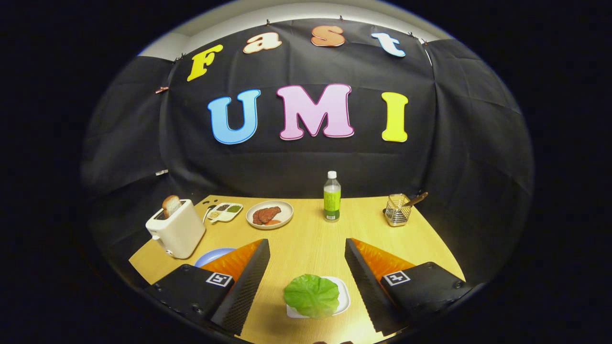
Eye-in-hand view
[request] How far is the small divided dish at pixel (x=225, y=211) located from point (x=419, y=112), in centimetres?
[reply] A string stretched from the small divided dish at pixel (x=225, y=211) to point (x=419, y=112) would measure 114.0 cm.
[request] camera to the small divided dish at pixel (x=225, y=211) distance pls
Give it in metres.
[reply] From the lens, the small divided dish at pixel (x=225, y=211) is about 0.628 m away.
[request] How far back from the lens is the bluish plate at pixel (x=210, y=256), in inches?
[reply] The bluish plate at pixel (x=210, y=256) lies at roughly 13.4 in from the camera.
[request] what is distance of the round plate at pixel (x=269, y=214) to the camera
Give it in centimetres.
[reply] Looking through the camera, the round plate at pixel (x=269, y=214) is about 60.0 cm away.
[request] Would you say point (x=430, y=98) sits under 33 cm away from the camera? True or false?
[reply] False
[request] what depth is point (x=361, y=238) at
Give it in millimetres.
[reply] Looking through the camera, point (x=361, y=238) is about 447 mm away.
